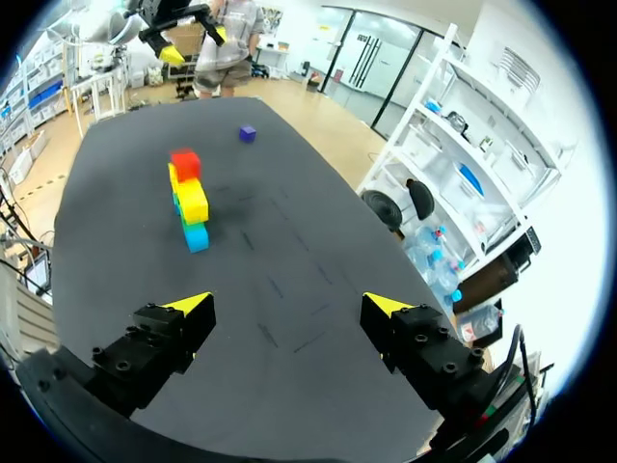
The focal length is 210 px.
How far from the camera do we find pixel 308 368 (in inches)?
8.77

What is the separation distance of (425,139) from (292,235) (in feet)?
4.284

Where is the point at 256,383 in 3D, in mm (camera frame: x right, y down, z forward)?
(-49, 197, 194)

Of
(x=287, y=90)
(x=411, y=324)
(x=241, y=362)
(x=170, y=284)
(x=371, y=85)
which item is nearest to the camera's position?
(x=411, y=324)

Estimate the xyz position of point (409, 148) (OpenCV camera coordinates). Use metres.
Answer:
(0.815, -0.553, 1.235)

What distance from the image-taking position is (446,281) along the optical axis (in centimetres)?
94.4

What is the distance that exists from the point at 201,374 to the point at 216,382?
0.021m

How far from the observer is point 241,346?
0.717ft

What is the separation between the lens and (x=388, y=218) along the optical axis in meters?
1.132

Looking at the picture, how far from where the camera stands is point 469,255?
3.841 ft

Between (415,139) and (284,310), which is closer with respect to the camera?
(284,310)

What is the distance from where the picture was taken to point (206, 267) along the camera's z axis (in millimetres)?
269

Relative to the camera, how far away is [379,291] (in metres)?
0.331

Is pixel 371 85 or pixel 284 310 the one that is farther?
pixel 371 85

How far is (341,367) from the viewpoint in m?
0.233

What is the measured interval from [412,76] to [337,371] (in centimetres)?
326.4

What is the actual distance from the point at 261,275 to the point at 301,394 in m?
0.183

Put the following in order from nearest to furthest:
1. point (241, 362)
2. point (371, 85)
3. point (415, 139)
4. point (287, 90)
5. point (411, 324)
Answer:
point (411, 324)
point (241, 362)
point (415, 139)
point (371, 85)
point (287, 90)

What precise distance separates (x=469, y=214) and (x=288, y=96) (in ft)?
9.861

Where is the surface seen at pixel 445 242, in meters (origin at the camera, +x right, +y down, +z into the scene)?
(1.029, 0.123, 1.125)

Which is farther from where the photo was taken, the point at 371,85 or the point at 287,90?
the point at 287,90

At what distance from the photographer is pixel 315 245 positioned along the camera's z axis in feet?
1.156

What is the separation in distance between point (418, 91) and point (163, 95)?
290.5 cm
